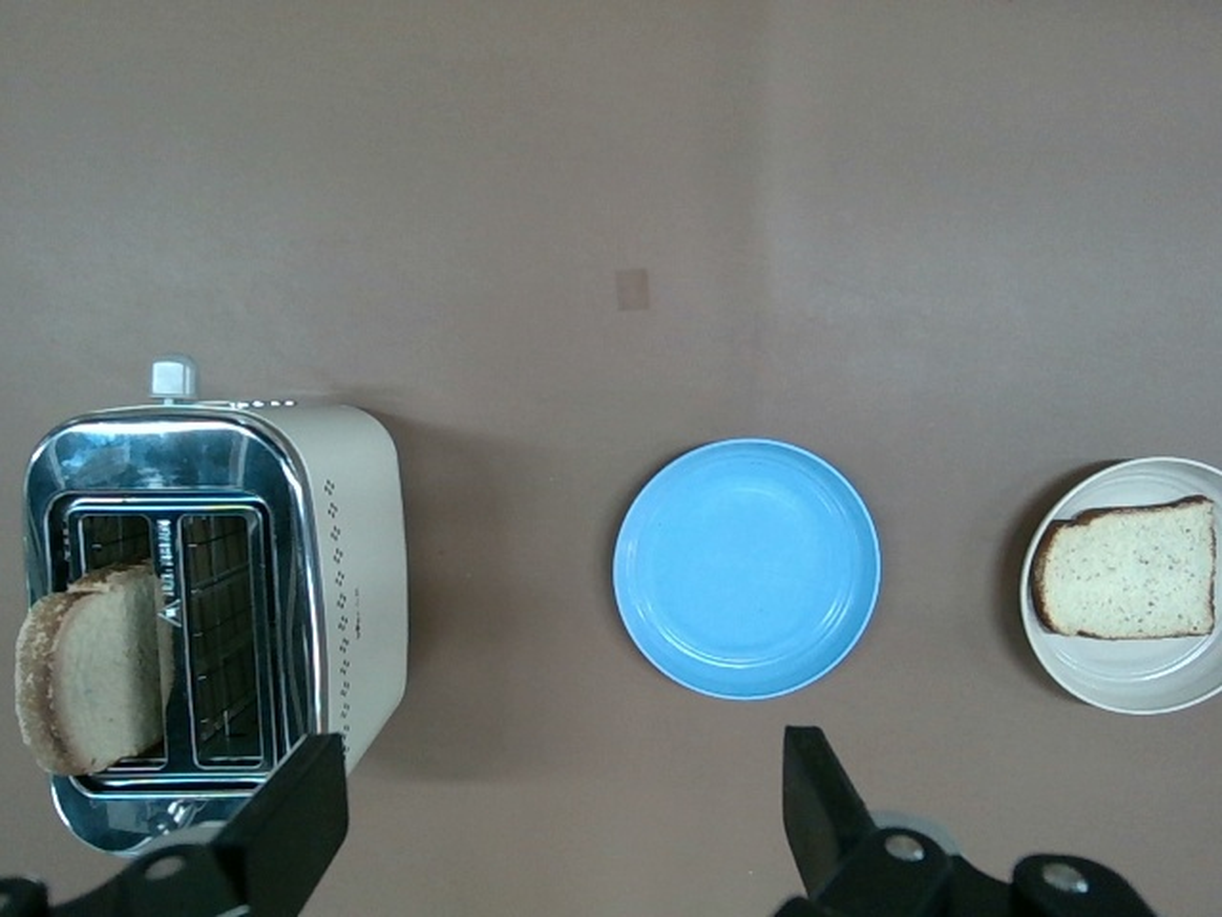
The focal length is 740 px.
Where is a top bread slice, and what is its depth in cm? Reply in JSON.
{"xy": [1121, 572], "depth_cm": 55.5}
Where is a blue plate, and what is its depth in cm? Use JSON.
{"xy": [749, 562], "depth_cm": 56.3}
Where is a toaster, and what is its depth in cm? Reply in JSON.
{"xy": [260, 507], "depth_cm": 38.2}
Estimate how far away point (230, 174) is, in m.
0.540
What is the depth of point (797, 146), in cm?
54.0
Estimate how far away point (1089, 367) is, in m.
0.557
